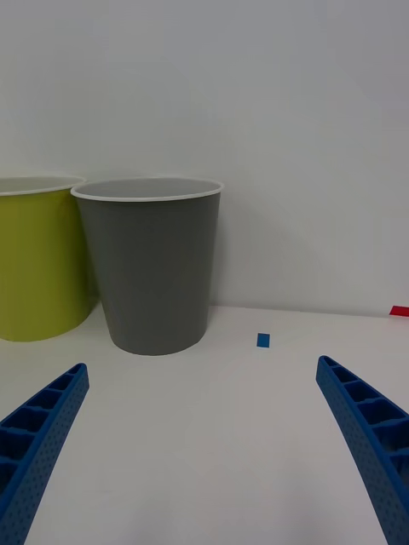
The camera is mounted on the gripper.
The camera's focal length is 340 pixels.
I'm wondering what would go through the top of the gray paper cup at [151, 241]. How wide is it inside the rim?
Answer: 0.193 meters
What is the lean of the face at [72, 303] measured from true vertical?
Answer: 3°
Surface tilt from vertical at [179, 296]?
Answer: 5°
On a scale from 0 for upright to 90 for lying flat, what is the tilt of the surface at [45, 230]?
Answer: 10°
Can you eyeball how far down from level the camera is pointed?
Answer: 22°
